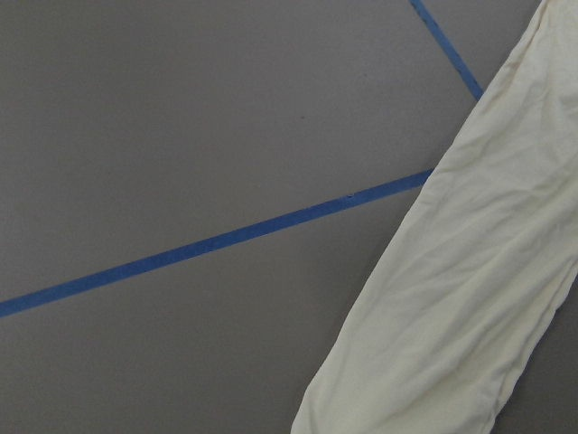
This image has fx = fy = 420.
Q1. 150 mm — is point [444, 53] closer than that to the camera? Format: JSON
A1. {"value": false}

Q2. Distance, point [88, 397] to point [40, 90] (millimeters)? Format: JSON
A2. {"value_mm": 243}

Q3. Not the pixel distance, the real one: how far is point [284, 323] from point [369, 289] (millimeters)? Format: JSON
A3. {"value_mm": 58}

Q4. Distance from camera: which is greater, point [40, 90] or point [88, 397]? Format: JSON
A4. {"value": "point [40, 90]"}

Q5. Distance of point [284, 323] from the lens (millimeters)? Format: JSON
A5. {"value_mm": 263}

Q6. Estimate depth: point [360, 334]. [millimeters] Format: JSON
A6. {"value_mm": 258}

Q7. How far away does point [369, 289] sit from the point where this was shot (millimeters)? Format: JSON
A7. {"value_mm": 269}

